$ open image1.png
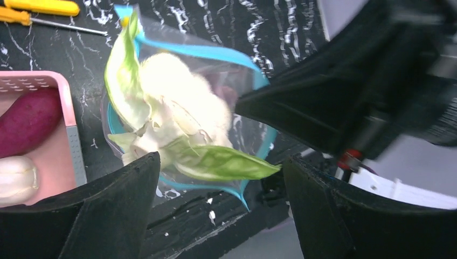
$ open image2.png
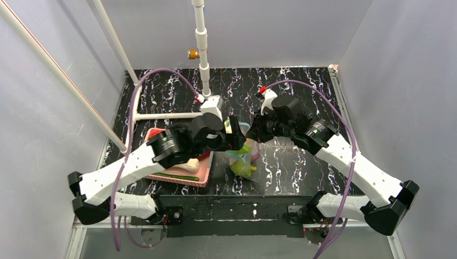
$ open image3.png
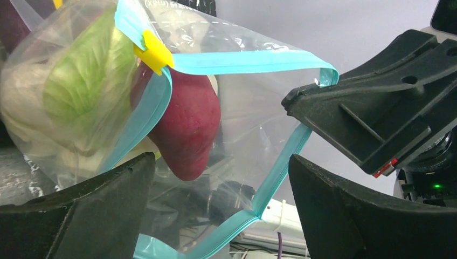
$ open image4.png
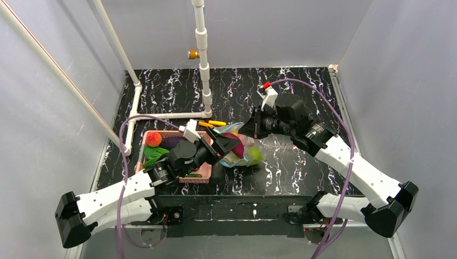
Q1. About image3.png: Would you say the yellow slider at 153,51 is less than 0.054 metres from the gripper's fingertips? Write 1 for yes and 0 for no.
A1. 0

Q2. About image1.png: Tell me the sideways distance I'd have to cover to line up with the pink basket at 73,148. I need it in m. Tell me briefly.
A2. Approximately 0.175 metres left.

